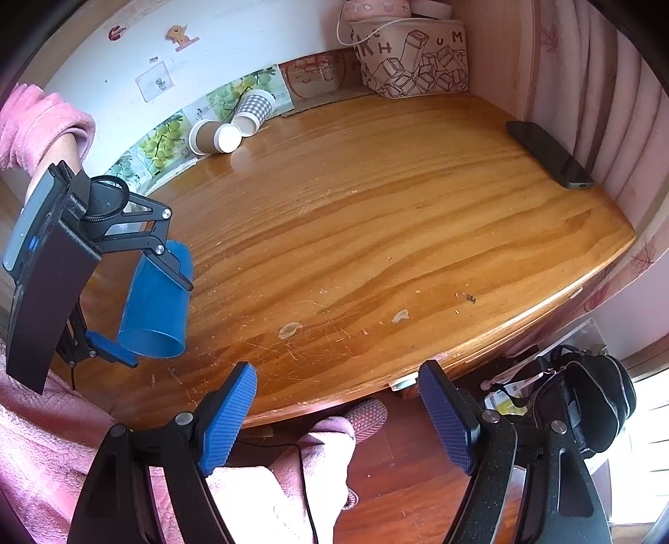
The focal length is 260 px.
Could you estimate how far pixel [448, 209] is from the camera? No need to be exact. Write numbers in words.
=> twenty-one centimetres
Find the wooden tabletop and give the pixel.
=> [376, 234]
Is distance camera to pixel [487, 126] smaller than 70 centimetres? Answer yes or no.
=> yes
